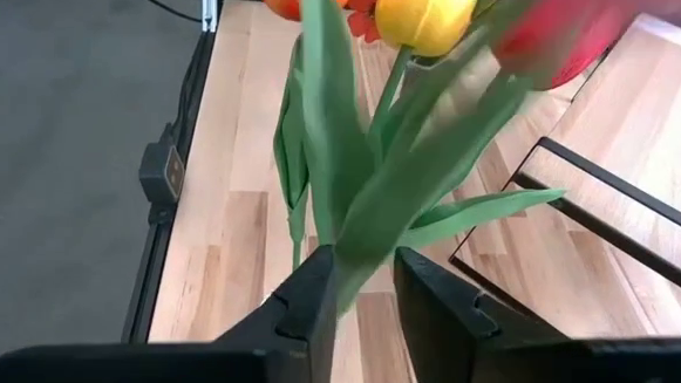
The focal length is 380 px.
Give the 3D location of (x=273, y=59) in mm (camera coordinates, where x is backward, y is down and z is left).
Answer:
(-578, -202, 102)

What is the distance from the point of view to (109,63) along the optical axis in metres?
1.712

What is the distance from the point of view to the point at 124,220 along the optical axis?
1267 mm

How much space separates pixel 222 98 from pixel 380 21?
0.416 metres

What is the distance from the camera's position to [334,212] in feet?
0.447

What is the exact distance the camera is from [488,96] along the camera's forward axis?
12.1 centimetres

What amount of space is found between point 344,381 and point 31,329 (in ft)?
3.807

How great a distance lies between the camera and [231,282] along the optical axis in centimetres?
35.5

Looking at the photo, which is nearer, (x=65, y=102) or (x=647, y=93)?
(x=647, y=93)

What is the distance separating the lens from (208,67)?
54.5 cm

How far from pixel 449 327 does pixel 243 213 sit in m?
0.358

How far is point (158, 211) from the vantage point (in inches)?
15.13

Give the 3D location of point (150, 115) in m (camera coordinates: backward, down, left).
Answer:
(-1.556, -0.316, 0.790)

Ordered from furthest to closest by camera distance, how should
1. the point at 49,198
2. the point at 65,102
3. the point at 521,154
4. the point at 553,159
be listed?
1. the point at 65,102
2. the point at 49,198
3. the point at 521,154
4. the point at 553,159

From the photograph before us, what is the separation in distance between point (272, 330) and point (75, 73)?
2.038m

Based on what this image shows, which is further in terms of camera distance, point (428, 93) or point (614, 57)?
point (614, 57)

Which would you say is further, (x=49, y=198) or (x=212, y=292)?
(x=49, y=198)

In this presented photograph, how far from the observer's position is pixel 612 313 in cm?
39.4

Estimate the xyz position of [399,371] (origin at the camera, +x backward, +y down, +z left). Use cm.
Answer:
(-32.8, 15.7, -5.1)

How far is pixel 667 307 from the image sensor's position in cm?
40.7

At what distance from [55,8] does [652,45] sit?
246.9 centimetres

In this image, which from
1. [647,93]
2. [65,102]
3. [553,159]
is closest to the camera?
[553,159]
